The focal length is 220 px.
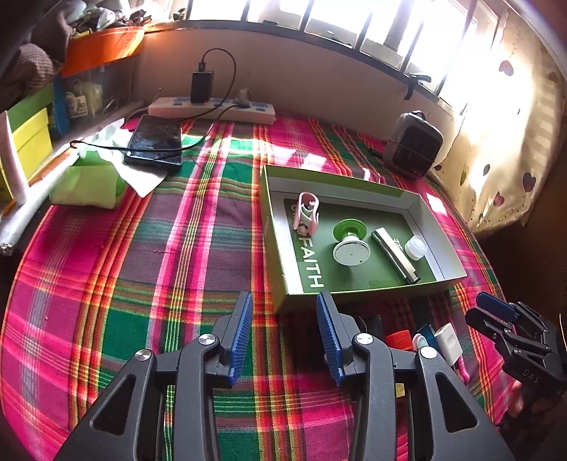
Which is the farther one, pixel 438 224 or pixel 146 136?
pixel 438 224

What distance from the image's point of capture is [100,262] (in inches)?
5.51

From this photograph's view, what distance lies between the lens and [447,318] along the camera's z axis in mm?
195

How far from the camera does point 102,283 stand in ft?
0.429

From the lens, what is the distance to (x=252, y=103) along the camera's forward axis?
392 millimetres

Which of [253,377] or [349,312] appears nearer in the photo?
[253,377]

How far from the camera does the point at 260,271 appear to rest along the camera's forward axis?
18.0cm

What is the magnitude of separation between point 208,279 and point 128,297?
0.068 m

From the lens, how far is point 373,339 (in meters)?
0.076

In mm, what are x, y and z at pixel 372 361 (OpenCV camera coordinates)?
(31, 42, 63)

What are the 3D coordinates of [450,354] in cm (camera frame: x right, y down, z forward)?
(16.4, 11.0, 14.4)

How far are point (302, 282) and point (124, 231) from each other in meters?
0.172

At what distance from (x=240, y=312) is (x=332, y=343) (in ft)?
0.146

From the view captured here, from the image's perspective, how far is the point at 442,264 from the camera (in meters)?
0.242

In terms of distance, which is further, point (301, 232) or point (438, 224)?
point (438, 224)

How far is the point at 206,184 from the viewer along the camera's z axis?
227mm

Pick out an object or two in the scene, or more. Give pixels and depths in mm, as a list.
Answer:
- green-and-white spool (349, 244): 183 mm
- small white cap (415, 246): 230 mm
- pink clip (307, 212): 219 mm
- silver lighter-like bar (393, 254): 219 mm

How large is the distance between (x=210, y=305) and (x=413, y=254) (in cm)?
23.0
